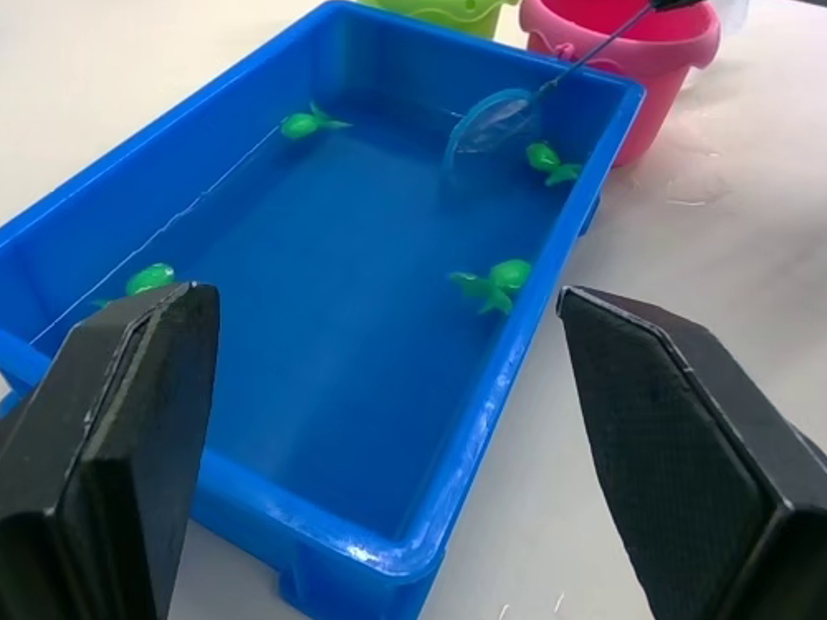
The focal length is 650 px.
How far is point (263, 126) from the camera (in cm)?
36.6
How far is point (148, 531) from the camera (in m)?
0.063
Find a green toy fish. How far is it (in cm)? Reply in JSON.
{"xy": [506, 278], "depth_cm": 31.1}
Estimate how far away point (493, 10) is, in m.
0.402
